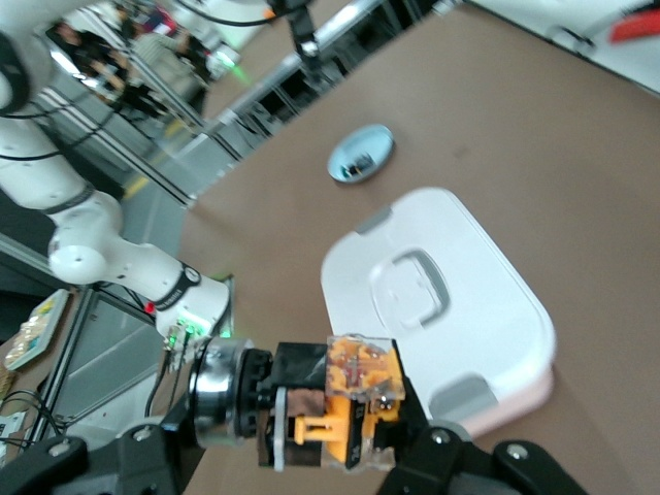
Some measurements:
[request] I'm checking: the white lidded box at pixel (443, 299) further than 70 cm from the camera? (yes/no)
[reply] No.
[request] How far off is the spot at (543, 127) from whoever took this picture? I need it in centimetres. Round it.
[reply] Around 75 cm.
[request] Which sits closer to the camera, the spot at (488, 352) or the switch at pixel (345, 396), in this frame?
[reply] The switch at pixel (345, 396), it seems.
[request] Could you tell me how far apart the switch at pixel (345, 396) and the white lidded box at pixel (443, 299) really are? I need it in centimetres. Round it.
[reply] It's about 39 cm.
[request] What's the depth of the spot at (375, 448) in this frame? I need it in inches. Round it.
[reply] 5 in, roughly.
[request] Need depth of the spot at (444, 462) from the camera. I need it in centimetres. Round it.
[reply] Roughly 10 cm.
